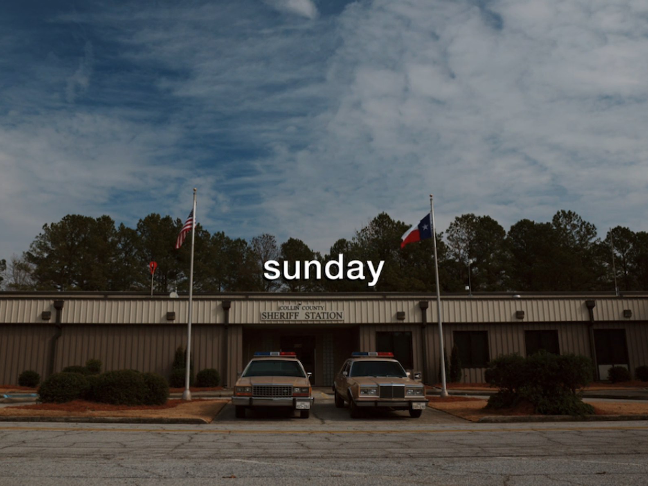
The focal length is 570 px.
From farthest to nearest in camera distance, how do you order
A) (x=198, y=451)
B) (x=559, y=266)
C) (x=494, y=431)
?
1. (x=559, y=266)
2. (x=494, y=431)
3. (x=198, y=451)

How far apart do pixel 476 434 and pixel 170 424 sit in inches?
264

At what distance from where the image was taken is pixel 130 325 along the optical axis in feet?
80.3

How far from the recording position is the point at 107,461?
25.7 ft

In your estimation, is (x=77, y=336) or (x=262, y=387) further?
(x=77, y=336)

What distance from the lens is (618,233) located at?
5284 cm

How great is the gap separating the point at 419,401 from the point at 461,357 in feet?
40.8

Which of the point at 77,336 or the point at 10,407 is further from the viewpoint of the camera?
the point at 77,336

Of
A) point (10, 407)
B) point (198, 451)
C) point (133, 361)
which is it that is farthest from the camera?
point (133, 361)

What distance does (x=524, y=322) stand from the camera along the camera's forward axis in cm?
2591

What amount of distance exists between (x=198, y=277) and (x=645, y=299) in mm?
33248

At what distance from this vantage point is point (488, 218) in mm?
51501

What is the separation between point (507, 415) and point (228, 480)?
30.5 ft

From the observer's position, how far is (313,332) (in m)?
27.9

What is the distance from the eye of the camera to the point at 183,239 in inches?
824

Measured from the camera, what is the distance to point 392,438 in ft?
35.1

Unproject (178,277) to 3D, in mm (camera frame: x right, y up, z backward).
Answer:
(-12426, -2963, -48317)

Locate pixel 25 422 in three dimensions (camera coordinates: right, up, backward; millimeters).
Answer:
(-6486, -3916, -12298)

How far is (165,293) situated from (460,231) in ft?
99.7

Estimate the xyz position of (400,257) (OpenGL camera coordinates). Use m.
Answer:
(6.79, -1.26, -50.05)

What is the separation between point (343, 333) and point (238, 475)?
2154 cm

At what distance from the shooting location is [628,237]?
52.6 meters

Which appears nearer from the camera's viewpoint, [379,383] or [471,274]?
[379,383]
